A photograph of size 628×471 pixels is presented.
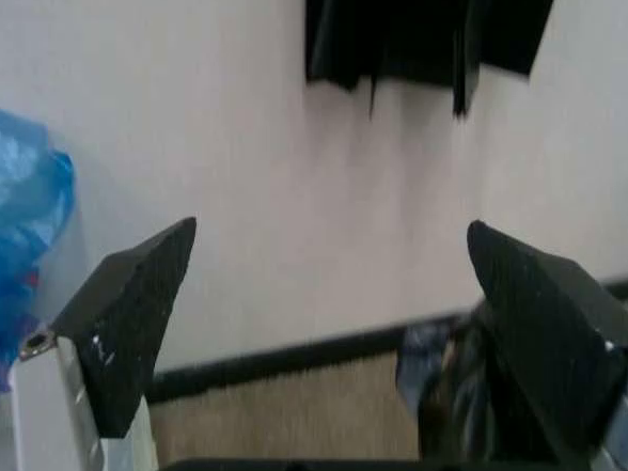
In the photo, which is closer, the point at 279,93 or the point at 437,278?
the point at 279,93

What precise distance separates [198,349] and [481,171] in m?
0.514

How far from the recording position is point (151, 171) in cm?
42.7

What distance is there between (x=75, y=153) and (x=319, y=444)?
18.09 inches

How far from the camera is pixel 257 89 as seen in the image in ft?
1.354

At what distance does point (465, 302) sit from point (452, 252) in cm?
11.8

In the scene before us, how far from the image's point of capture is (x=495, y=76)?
0.481m

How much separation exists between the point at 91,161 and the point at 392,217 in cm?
42.3

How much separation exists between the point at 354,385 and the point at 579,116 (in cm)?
48.6

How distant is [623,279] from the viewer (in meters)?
0.771

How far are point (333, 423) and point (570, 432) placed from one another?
0.526 m

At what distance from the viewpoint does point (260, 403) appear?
58.6 cm

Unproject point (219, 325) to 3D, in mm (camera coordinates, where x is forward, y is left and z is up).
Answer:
(571, 158, -112)

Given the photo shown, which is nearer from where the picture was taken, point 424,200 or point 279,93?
point 279,93

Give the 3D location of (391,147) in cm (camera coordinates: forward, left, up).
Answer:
(49.4, -11.0, 9.4)

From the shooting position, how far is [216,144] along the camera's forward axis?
43.2 cm

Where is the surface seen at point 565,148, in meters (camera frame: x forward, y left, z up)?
(0.570, -0.409, 0.106)

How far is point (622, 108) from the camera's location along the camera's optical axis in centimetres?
55.8

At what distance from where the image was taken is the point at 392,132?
1.588 ft

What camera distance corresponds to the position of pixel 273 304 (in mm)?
578
